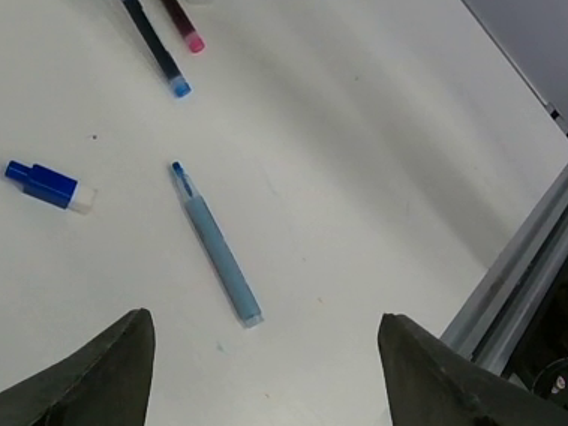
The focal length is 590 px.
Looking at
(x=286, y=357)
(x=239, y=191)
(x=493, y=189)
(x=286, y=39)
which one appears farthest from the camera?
(x=493, y=189)

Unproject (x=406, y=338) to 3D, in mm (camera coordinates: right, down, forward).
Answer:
(27, 27, 127)

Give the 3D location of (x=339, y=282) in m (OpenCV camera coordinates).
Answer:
(0.036, 0.045, 0.375)

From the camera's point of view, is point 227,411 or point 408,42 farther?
point 408,42

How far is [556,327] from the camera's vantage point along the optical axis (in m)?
0.460

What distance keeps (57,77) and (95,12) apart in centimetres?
6.0

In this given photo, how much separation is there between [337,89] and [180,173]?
173 mm

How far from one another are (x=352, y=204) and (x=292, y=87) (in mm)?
97

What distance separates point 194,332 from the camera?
306mm

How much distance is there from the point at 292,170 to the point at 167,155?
0.295 feet

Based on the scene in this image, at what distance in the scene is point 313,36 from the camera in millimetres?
474

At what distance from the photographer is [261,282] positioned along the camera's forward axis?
13.49 inches

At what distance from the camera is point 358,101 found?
1.541 feet

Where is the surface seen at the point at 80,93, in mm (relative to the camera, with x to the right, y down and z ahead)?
(-115, -67, 334)

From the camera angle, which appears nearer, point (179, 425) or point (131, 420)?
point (131, 420)

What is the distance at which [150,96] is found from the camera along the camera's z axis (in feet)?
1.182

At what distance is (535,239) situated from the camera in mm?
526

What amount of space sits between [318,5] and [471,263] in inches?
9.65

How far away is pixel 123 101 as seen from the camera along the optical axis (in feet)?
1.144

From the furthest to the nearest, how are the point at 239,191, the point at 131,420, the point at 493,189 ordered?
the point at 493,189 > the point at 239,191 > the point at 131,420

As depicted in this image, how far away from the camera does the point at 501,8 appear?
28.26 inches

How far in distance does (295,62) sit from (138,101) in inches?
5.61

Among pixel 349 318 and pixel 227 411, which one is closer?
pixel 227 411
